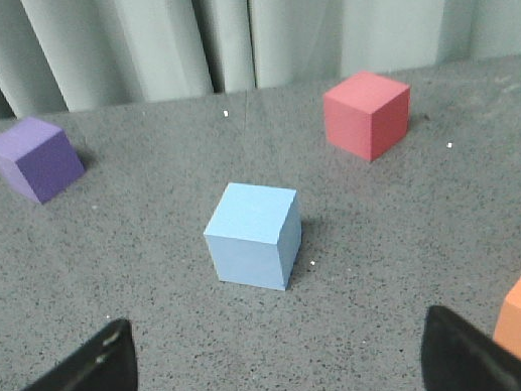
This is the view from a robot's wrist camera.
A gripper closing on the purple cube at (33, 155) needs an opening of about 3 inches.
The block at (368, 107) has a depth from the camera of 19 inches.
Edge to edge, the block at (368, 107) spans 4 inches.
From where the picture was taken, the purple cube at (33, 155) is about 20 inches away.
